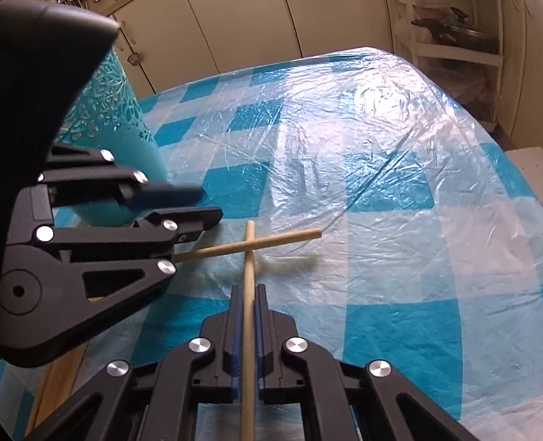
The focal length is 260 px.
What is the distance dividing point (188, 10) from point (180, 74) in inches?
12.72

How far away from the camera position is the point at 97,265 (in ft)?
0.26

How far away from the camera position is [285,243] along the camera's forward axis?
0.14m

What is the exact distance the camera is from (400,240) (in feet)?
0.43

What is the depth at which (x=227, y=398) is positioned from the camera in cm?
6.4

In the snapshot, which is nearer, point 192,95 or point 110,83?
point 110,83

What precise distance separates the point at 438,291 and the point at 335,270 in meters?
0.06

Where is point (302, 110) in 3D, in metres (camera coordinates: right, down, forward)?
(0.031, -0.108, 0.243)

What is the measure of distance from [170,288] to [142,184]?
64 millimetres

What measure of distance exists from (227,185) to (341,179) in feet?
0.28

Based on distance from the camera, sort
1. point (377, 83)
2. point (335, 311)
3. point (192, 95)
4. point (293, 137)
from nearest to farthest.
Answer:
1. point (335, 311)
2. point (293, 137)
3. point (377, 83)
4. point (192, 95)

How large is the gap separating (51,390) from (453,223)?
28.0cm

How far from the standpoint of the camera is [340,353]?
0.10 metres

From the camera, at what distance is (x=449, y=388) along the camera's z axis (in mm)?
74

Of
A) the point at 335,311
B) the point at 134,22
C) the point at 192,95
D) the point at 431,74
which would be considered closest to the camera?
the point at 335,311

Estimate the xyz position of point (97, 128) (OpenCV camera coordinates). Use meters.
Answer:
(-0.121, -0.067, 0.149)

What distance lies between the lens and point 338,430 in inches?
1.74

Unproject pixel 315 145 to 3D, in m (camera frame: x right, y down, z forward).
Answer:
(0.035, -0.059, 0.201)

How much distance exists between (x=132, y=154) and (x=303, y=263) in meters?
0.15

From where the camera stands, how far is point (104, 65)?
0.14 meters

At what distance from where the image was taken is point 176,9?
774mm

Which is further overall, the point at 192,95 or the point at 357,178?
the point at 192,95

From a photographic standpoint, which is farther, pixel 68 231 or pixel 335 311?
pixel 335 311
